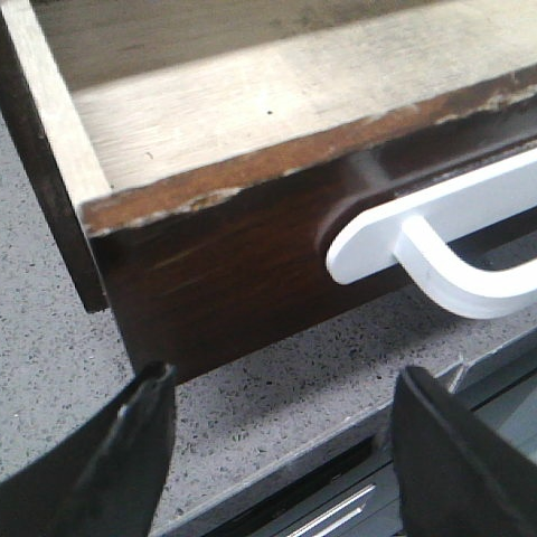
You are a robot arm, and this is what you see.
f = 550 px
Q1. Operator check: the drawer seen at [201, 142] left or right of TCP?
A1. left

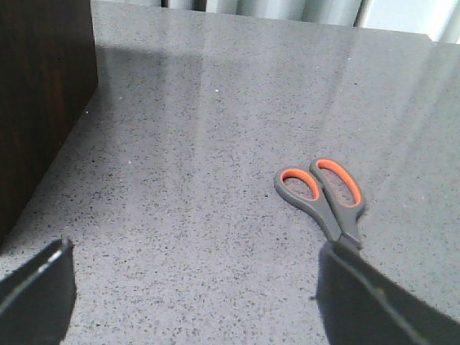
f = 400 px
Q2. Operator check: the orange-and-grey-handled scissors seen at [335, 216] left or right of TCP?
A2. right

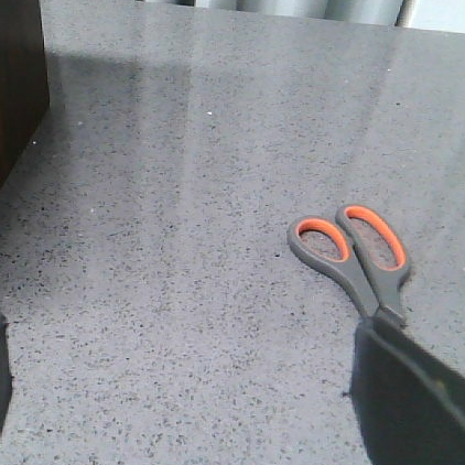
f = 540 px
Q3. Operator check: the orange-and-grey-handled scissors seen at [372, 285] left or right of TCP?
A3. right

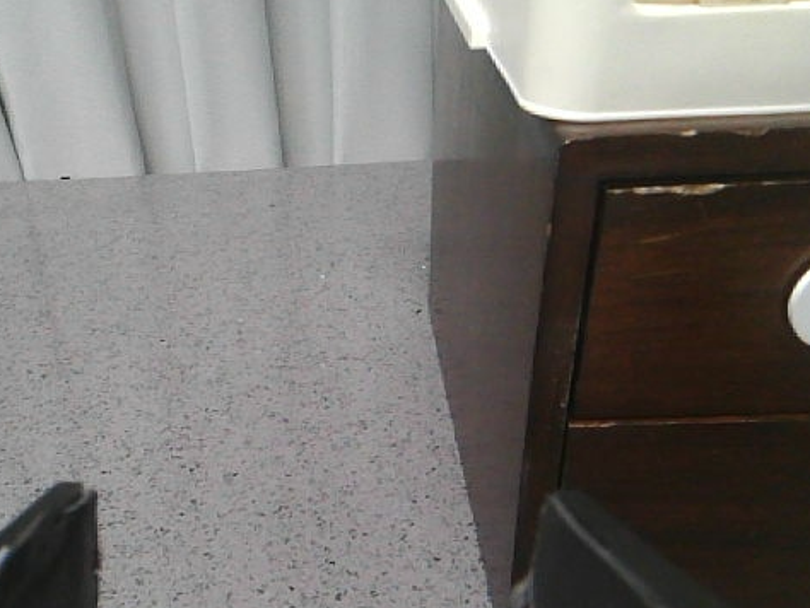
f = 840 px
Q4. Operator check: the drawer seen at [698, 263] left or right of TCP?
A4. right

